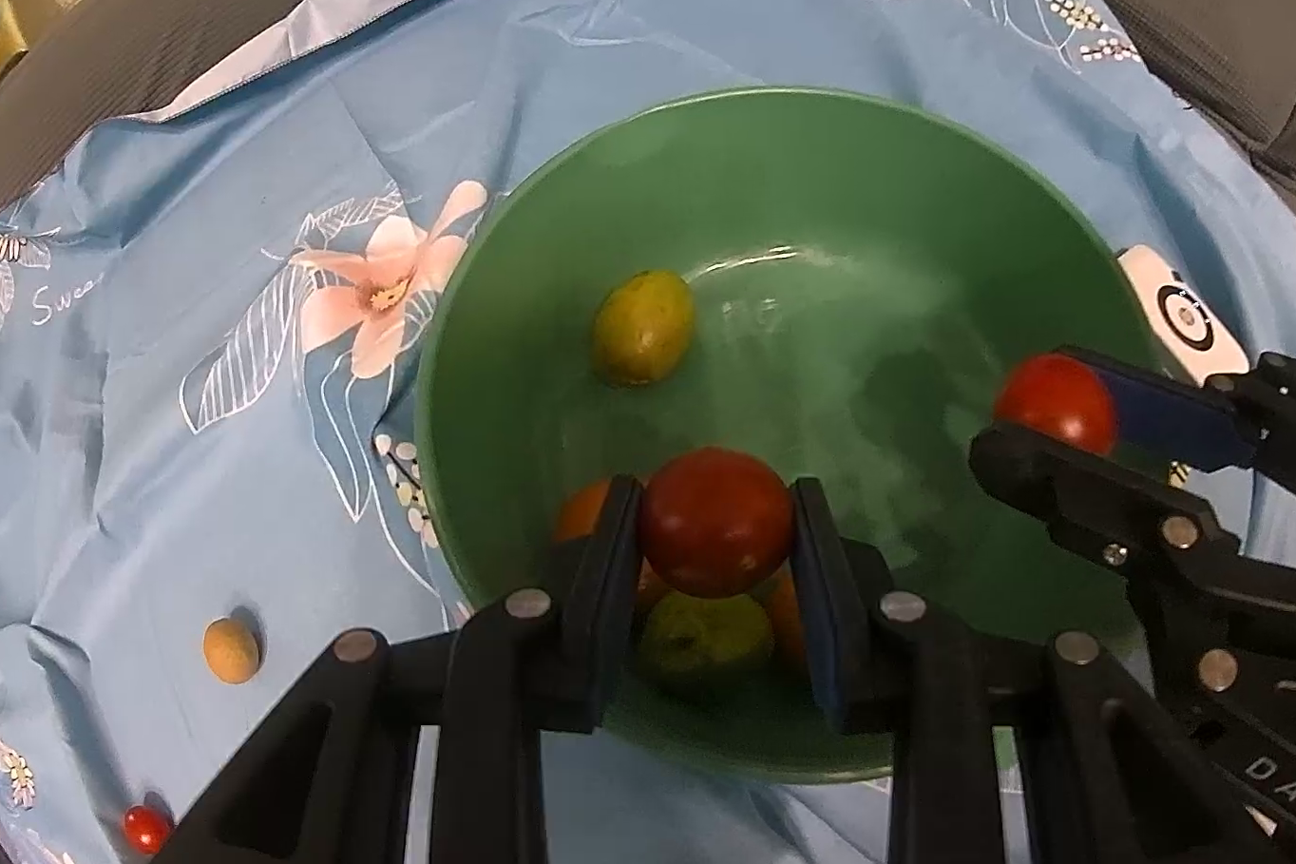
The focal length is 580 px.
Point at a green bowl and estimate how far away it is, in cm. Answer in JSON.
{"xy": [871, 260], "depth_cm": 22.9}
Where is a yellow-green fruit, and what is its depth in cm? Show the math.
Position in the image: (644, 325)
Edge pixels: (643, 272), (643, 384)
Apparent size = 384 − 272 = 112 px
Physical size ≈ 4.0 cm
Distance from the camera = focal length × physical size / apparent size = 580 × 4.0 / 112 = 20.7 cm
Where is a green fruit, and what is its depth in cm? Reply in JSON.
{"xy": [697, 647], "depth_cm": 12.6}
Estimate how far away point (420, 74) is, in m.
0.331
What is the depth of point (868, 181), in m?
0.209
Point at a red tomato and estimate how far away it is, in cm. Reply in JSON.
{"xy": [1051, 393], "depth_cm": 10.8}
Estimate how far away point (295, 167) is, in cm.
28.8
